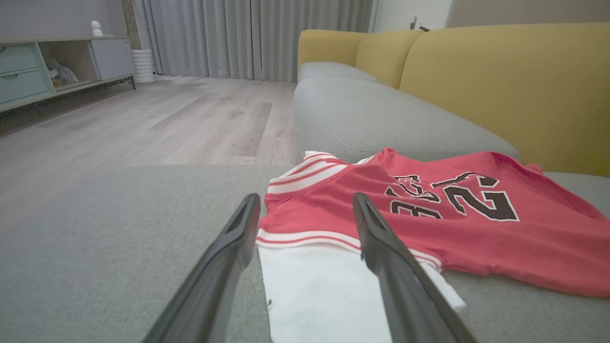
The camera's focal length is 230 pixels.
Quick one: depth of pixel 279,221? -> Around 23.0 cm.
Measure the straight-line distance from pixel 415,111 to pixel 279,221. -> I'd say 70.7 cm.
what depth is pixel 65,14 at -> That's 180.2 cm.
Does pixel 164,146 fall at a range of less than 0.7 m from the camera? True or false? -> False.
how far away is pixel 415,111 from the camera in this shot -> I'd say 75.7 cm.
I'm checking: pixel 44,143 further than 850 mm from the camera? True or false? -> True.
